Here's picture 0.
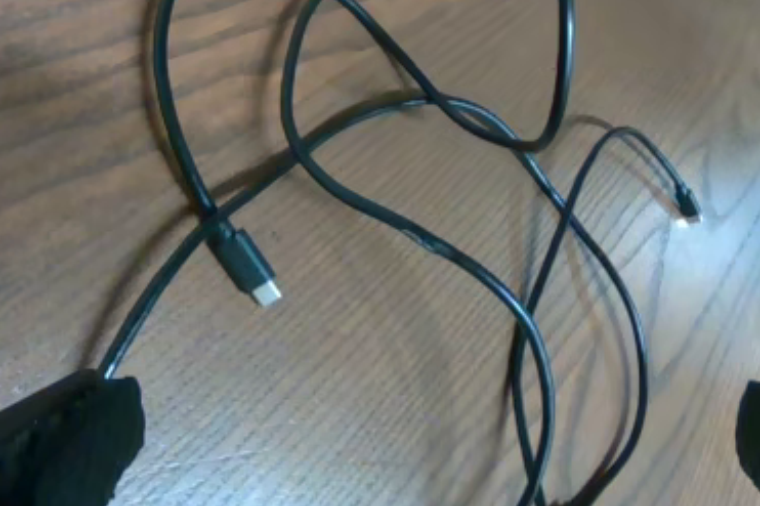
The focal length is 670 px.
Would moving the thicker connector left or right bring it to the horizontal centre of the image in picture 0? Right
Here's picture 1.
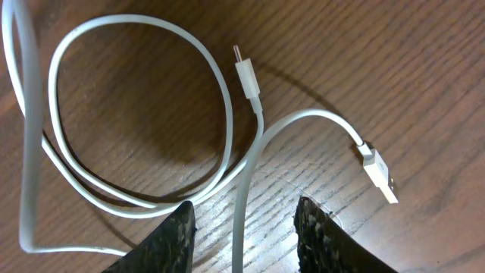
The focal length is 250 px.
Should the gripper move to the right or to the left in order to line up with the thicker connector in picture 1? Right
